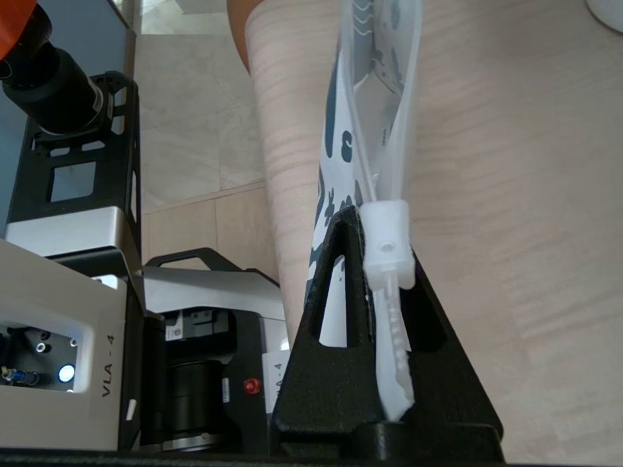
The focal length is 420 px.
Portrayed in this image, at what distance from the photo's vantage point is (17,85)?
488mm

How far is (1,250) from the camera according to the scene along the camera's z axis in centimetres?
31.8

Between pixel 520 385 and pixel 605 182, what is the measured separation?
13.7 cm

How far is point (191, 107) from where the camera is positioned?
60.15 inches

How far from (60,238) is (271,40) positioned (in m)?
0.341

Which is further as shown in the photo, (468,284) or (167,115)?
(167,115)

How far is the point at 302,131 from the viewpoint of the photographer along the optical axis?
0.303 meters

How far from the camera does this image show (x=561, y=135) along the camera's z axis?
26.7cm

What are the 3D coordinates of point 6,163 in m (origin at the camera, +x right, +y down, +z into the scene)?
(-0.708, -0.162, 0.994)

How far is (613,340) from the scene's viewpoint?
0.668 ft

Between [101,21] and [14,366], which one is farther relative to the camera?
[101,21]

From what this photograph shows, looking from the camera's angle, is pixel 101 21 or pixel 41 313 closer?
pixel 41 313

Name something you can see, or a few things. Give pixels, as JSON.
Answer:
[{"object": "bag", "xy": [363, 98]}, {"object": "white zip slider", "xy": [387, 243]}]

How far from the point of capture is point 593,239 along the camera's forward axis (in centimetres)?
23.1

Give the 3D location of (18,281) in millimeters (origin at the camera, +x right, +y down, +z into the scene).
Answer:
(-227, 38, 331)

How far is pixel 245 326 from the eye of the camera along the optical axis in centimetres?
82.2

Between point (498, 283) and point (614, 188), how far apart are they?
0.096m

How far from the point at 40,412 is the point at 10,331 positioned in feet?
0.649
